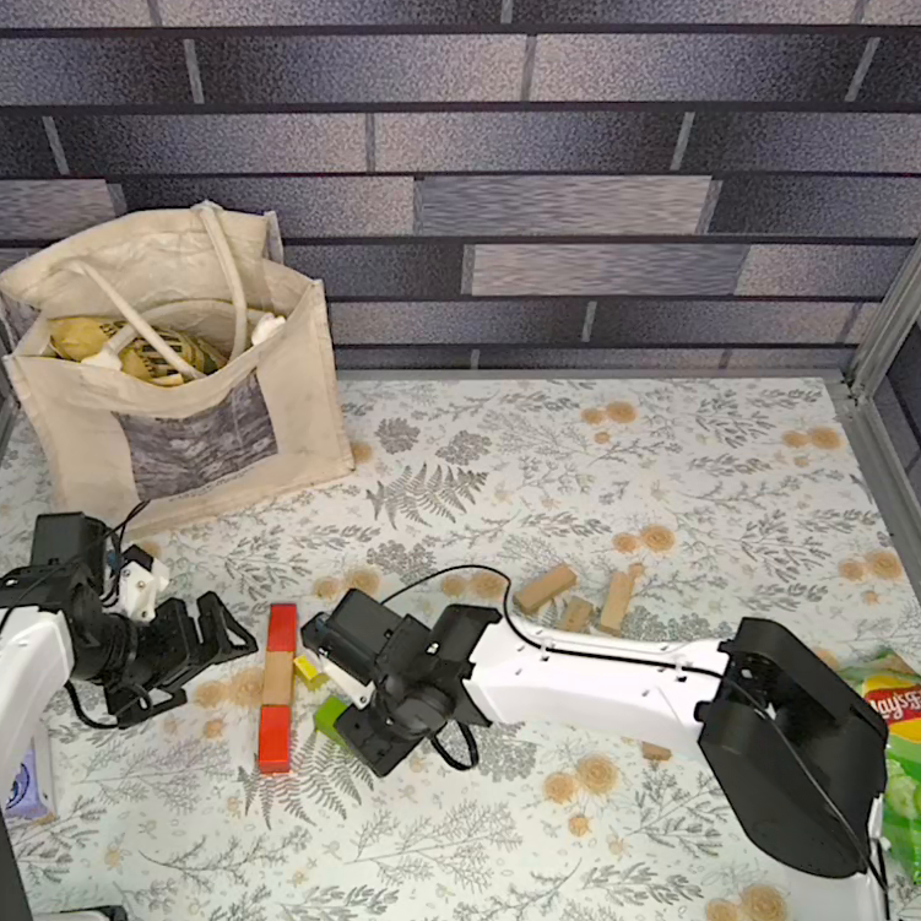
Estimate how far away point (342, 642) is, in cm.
71.2
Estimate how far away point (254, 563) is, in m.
1.05
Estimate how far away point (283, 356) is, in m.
0.94
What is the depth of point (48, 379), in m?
0.86
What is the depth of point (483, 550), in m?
1.06
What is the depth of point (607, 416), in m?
1.19
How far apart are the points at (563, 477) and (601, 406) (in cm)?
13.7
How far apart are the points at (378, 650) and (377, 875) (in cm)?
27.2
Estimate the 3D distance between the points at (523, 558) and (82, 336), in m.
0.55
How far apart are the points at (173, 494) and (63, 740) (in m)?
0.28
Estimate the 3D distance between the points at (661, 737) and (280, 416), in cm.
56.1
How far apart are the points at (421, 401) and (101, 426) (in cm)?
45.5
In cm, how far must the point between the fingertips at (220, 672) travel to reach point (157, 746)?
12.5
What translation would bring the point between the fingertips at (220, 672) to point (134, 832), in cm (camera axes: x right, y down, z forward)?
-8.2, 15.2, -0.4
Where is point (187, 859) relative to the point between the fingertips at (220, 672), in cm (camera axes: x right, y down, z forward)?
-2.7, 17.0, -2.1
